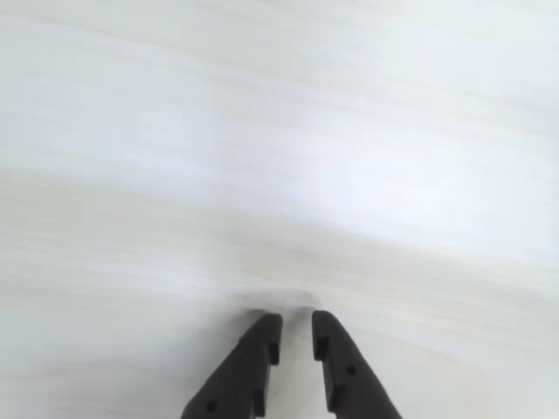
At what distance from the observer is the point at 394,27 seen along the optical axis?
0.413 ft

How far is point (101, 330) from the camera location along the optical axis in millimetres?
125

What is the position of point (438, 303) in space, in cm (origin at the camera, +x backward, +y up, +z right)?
(-12.9, -3.1, 7.8)

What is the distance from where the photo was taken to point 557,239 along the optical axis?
13.1cm

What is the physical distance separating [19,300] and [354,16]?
0.591 ft

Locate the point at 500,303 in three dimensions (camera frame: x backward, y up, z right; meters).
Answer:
(-0.131, -0.032, 0.106)

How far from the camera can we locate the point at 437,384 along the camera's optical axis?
0.13 m

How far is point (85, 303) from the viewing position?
0.12 metres

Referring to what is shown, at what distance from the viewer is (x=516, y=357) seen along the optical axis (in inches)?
5.21

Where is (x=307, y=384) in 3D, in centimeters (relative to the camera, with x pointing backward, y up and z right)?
(-12.9, -6.6, 2.2)

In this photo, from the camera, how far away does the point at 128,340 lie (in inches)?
4.92

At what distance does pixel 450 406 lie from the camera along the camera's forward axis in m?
0.13

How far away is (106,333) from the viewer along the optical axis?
4.93 inches
